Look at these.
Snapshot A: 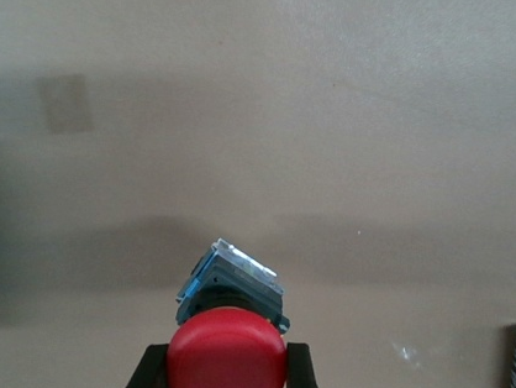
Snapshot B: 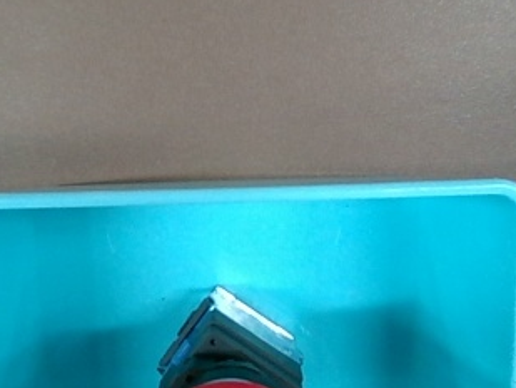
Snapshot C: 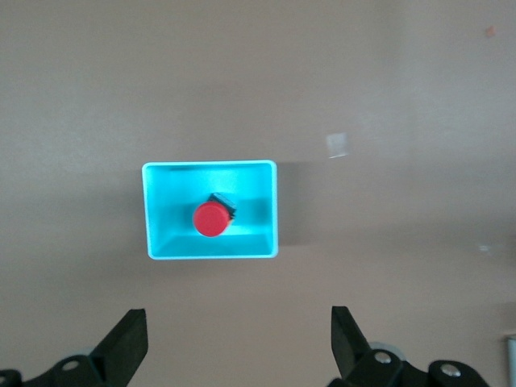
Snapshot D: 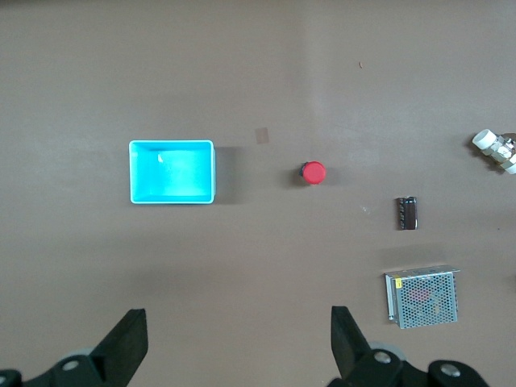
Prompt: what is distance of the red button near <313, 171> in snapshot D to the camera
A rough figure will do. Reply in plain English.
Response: Looking through the camera, the red button near <313, 171> in snapshot D is about 527 mm away.

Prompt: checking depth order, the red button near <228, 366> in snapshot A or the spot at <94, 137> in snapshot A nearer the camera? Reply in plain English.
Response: In the depth comparison of the red button near <228, 366> in snapshot A and the spot at <94, 137> in snapshot A, the closer one is the red button near <228, 366> in snapshot A.

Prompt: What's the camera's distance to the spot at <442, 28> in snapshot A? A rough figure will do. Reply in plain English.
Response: From the lens, the spot at <442, 28> in snapshot A is about 248 mm away.

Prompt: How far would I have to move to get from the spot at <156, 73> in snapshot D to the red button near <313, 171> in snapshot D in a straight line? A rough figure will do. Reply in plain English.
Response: The spot at <156, 73> in snapshot D and the red button near <313, 171> in snapshot D are 354 mm apart.

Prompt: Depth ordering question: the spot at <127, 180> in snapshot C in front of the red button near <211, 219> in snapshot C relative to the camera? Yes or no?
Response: no

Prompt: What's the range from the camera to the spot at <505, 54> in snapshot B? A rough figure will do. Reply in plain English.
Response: From where the picture was taken, the spot at <505, 54> in snapshot B is about 210 mm away.

